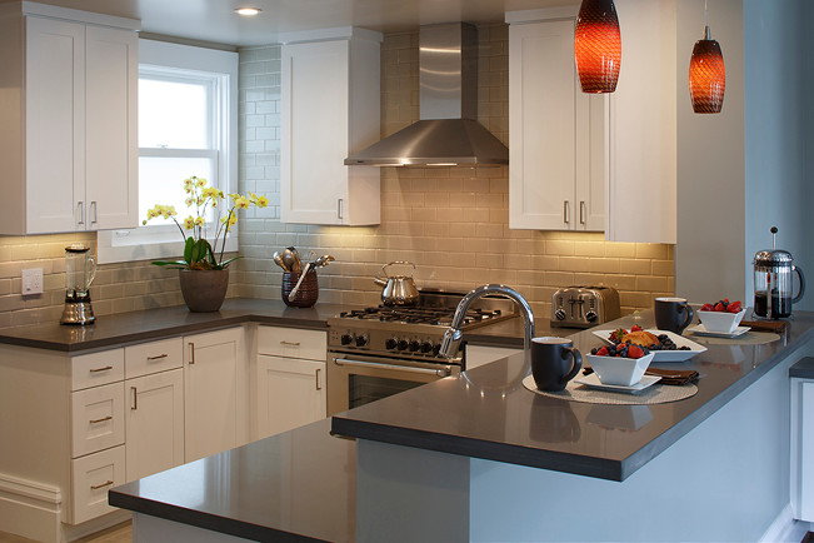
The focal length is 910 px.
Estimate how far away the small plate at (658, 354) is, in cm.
254.5
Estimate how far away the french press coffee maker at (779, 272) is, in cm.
340.6
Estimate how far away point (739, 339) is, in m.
2.938
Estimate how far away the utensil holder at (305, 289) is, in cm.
540.6
